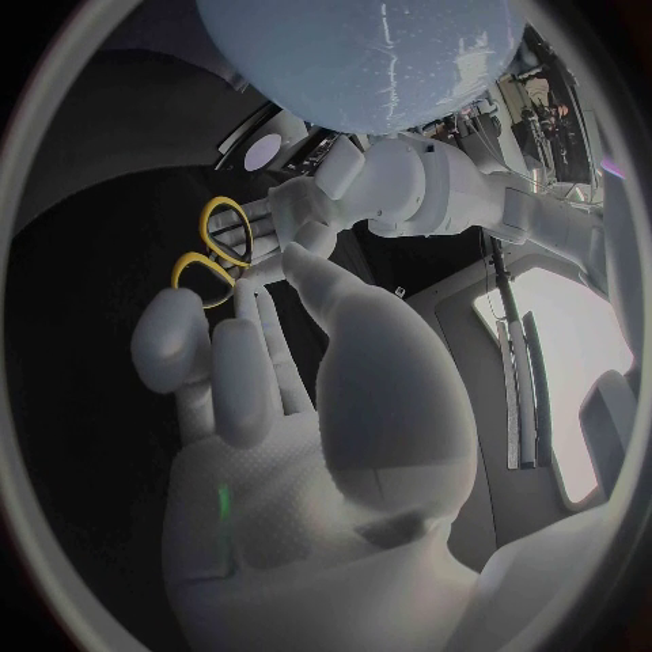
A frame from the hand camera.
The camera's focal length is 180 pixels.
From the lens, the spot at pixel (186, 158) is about 0.2 meters away.
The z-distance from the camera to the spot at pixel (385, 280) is 2.6 meters.
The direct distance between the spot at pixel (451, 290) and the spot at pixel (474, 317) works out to 0.6 meters.
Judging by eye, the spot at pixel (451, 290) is 2.2 meters from the camera.
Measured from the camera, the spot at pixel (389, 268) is 2.5 meters away.
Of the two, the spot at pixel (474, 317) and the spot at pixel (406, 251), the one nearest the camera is the spot at pixel (474, 317).
